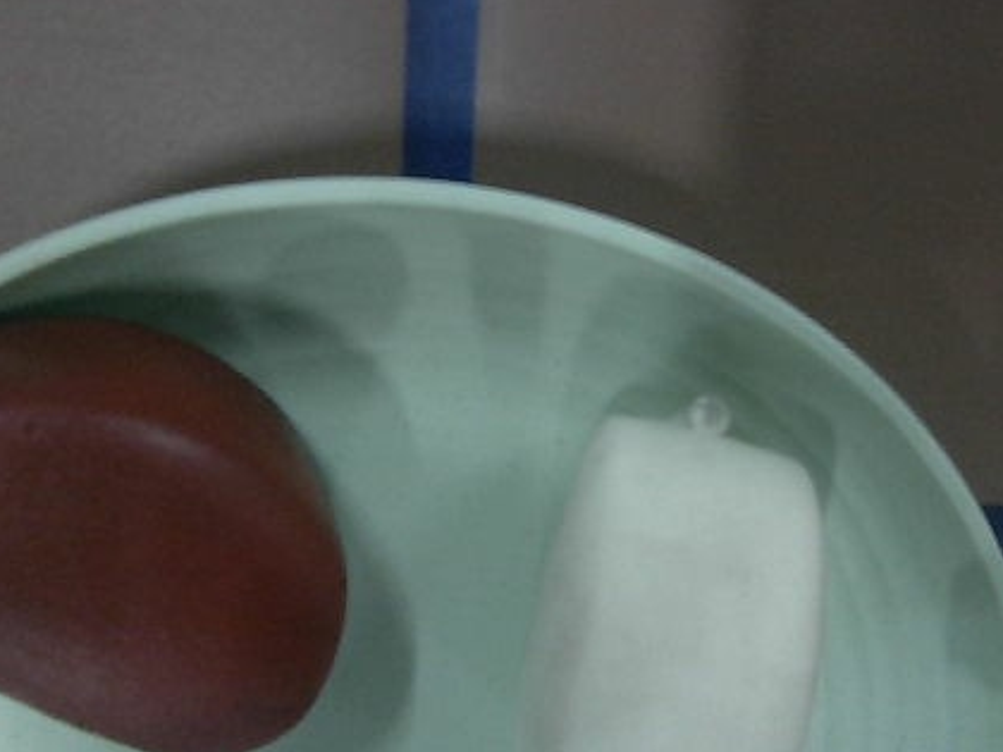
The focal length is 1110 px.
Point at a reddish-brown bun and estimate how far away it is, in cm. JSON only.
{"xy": [89, 562], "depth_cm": 12.7}
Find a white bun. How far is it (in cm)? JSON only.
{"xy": [677, 672], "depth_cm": 15.3}
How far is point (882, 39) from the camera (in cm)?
16.2
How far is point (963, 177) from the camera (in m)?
0.17
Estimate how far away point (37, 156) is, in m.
0.15
